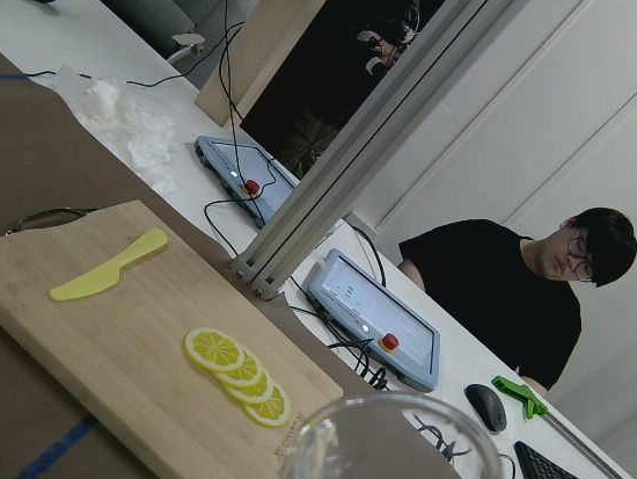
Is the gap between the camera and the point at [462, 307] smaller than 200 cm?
Yes

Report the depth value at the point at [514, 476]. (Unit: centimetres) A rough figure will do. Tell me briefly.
I'd say 95 cm.

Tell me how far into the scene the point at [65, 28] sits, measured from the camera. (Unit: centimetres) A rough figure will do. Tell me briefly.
It's 116 cm away.

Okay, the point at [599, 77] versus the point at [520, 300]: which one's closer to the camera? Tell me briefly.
It looks like the point at [520, 300] is nearer.

